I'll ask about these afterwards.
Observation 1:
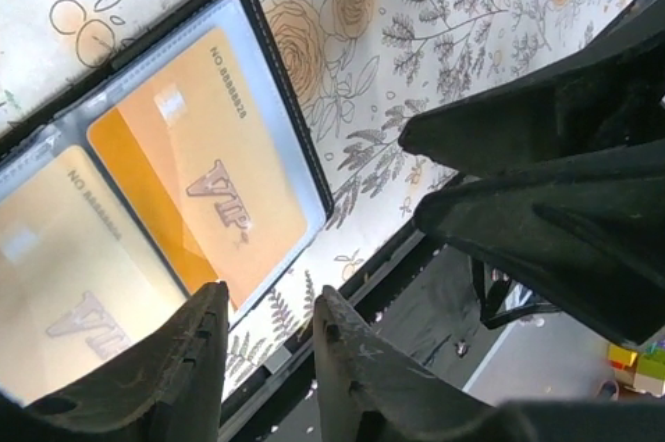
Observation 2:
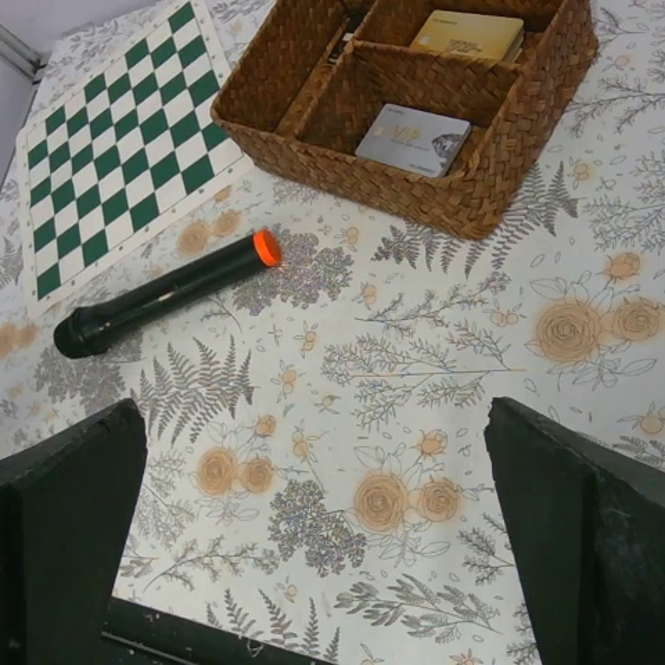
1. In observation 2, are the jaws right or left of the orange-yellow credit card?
Left
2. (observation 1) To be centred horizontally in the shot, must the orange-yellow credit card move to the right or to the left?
Right
